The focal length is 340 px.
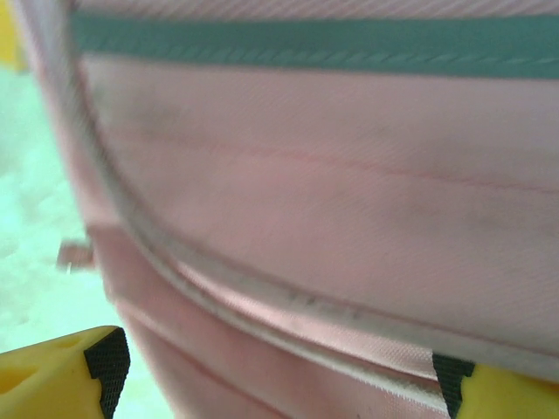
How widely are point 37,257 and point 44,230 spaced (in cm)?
2.0

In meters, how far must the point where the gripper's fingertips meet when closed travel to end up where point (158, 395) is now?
0.128

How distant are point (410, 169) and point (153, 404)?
0.602ft

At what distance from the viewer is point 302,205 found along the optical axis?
10.1 centimetres

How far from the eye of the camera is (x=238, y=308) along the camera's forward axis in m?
0.117

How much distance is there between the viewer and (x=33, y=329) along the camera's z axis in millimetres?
212

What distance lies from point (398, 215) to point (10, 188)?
0.206m

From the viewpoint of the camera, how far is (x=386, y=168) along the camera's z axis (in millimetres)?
92

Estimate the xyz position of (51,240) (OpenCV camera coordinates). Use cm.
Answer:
(-12.4, 1.5, 18.6)

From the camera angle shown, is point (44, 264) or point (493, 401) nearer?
point (493, 401)

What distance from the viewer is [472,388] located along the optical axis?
76 millimetres

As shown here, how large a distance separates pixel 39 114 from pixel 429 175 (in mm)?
179

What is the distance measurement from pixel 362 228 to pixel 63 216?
16.0 cm

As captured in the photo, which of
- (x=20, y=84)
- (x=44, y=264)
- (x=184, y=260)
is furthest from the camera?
(x=44, y=264)

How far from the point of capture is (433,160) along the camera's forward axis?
8.8 cm

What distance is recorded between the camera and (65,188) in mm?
172

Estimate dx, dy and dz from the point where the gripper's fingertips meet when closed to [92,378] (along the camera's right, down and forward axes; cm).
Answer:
(-4.4, 0.3, -1.5)

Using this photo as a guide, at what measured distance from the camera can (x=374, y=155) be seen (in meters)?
0.094

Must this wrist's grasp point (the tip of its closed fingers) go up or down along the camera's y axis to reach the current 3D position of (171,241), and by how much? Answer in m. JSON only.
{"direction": "up", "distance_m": 0.025}

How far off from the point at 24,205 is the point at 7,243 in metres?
0.033

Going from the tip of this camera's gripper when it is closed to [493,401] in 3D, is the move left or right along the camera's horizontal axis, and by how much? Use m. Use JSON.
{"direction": "right", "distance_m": 0.043}

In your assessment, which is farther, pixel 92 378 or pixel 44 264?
pixel 44 264

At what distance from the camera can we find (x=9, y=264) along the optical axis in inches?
8.10

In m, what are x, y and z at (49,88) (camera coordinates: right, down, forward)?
(-0.093, -0.050, 0.137)

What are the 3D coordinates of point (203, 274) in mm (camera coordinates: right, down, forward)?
(-26, 21, 119)

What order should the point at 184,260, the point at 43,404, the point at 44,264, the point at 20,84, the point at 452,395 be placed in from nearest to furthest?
1. the point at 43,404
2. the point at 452,395
3. the point at 184,260
4. the point at 20,84
5. the point at 44,264

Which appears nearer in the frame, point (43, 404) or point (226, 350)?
point (43, 404)
